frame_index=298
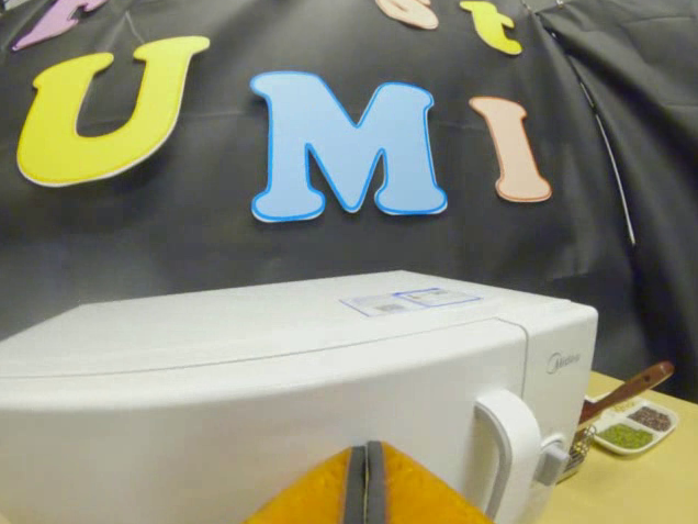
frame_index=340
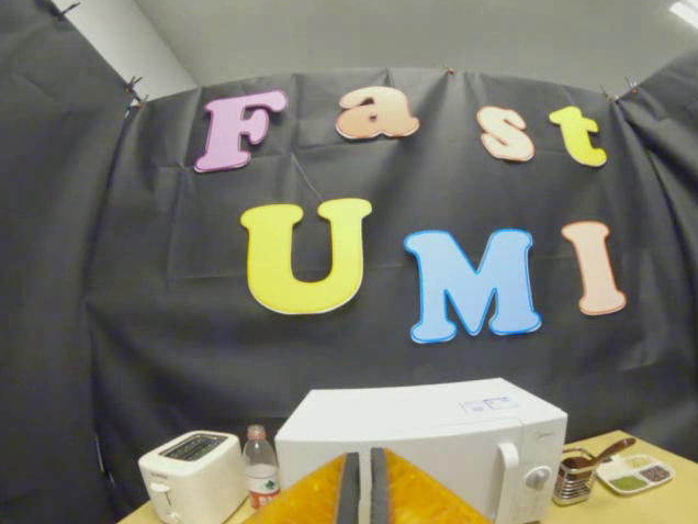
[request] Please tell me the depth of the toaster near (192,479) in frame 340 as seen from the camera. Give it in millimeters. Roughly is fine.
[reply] About 445 mm.
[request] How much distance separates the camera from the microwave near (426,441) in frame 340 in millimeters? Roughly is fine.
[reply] It's roughly 411 mm from the lens.
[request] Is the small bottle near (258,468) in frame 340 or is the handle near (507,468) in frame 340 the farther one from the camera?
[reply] I think the small bottle.
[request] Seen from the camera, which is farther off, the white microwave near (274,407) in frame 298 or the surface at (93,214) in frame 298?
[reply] It's the surface at (93,214) in frame 298.
